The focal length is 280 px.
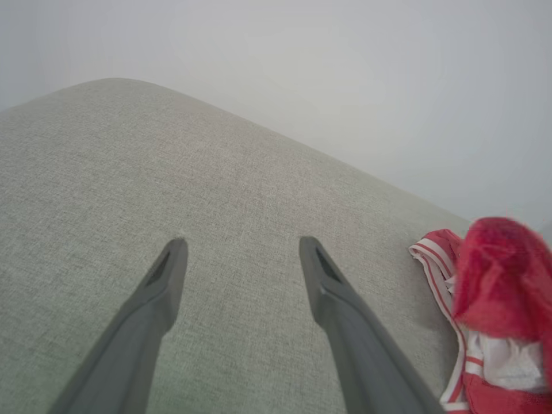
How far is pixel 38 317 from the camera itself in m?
0.139

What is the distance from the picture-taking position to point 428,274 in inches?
10.36

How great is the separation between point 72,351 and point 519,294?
0.918ft

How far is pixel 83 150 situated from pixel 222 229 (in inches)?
5.87

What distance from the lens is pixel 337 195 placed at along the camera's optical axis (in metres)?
0.307

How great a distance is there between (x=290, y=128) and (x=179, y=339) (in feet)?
1.732

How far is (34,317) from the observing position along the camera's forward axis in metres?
0.138

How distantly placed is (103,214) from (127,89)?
24.9 cm

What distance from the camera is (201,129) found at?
0.327 m

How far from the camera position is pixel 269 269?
0.211m

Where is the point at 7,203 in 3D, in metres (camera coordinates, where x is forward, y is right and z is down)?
(0.175, -0.188, -0.002)

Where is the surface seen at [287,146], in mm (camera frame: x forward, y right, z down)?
(361, 15, -77)

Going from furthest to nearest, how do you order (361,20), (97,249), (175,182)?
(361,20) > (175,182) > (97,249)

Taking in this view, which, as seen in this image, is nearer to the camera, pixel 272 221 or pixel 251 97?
pixel 272 221

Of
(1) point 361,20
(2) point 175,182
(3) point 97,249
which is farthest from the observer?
(1) point 361,20

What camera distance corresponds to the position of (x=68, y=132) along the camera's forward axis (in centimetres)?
25.0

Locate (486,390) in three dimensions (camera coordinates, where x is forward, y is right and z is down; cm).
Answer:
(19.4, 13.8, 12.1)

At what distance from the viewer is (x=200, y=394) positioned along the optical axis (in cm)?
14.8

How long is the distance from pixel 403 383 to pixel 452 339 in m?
0.210

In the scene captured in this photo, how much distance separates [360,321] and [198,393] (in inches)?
4.84

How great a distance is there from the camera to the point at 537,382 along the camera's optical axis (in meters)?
0.184

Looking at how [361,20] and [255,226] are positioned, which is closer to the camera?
[255,226]

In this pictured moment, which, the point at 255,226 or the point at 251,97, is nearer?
the point at 255,226
